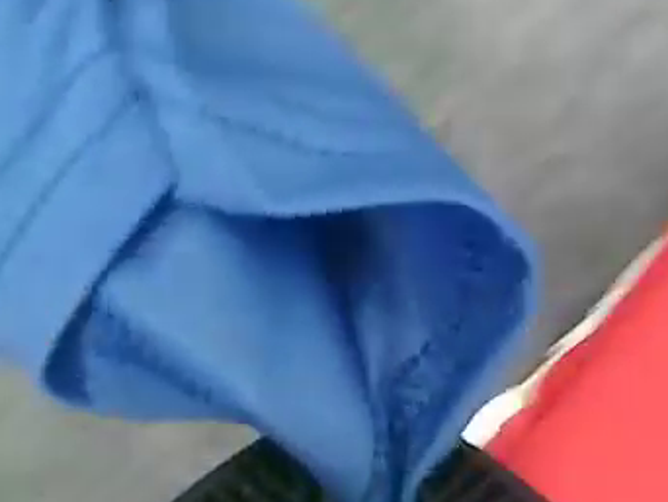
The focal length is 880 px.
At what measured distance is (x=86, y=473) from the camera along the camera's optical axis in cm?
24.8

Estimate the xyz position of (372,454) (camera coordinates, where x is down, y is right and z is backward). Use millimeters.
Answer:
(28, 5, -121)

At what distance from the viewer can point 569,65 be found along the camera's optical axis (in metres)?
0.254

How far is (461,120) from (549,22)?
38mm

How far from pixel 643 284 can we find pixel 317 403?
0.153 meters

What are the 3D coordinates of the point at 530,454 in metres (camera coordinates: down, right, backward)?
(0.057, 0.054, -0.239)

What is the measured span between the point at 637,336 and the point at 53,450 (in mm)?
162

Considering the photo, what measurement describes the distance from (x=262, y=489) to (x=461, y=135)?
159 millimetres

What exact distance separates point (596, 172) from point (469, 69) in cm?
5.1

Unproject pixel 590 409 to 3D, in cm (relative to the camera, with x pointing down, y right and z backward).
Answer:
(4.4, 7.1, -23.8)

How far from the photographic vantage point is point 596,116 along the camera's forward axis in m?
0.258

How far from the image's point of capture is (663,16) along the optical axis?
25.6 cm

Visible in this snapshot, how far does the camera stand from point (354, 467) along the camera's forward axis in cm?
11.9

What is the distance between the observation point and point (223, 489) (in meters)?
0.111

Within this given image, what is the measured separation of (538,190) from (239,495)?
0.564 feet

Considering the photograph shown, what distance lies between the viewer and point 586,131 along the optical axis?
10.16 inches

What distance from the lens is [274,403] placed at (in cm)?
11.9

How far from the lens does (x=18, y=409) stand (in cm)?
24.2
